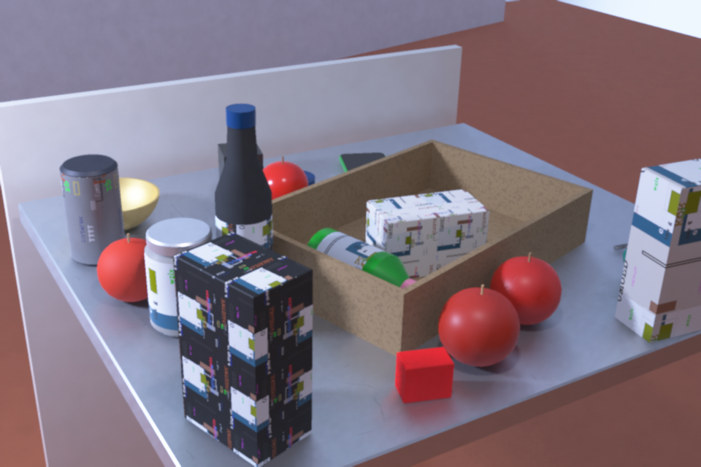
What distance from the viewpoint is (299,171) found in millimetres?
1197

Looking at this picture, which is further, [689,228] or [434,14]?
[434,14]

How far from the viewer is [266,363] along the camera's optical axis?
2.311 ft

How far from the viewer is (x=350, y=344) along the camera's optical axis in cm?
91.6

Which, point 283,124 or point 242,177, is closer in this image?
point 242,177

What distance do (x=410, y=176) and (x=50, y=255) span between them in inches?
19.63

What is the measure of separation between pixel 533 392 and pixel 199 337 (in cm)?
33.0

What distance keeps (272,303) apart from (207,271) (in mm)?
62

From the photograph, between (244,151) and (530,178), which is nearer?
(244,151)

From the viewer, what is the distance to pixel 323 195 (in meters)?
1.118

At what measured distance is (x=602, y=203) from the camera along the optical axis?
4.155 feet

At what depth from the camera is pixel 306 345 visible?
2.414ft

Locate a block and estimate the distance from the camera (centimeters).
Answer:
[423,374], 81.6 centimeters

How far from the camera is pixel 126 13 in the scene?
3.960 m

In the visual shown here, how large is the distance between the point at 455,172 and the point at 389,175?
0.105m

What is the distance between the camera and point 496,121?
407.1cm

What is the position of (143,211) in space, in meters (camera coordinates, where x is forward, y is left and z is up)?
(1.120, 0.265, 0.028)

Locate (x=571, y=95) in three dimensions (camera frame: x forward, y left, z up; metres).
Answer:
(4.484, -1.131, 0.708)
